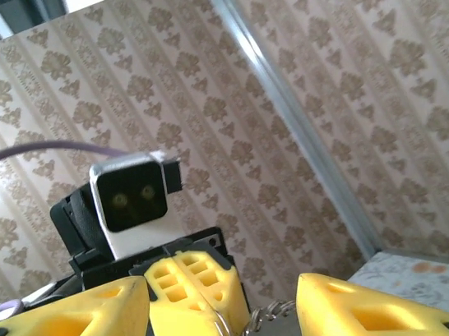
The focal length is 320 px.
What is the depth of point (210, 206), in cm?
81.2
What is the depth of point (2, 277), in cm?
66.3
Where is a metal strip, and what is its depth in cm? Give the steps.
Position in the image: (361, 229)
Edge pixels: (281, 115), (299, 104)
Size in pixels = √((299 − 281)² + (115 − 104)²) = 21 px
True size ≈ 5.7 cm
Depth = focal length × true size / size in pixels = 320 × 5.7 / 21 = 86.9 cm
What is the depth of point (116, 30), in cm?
79.0
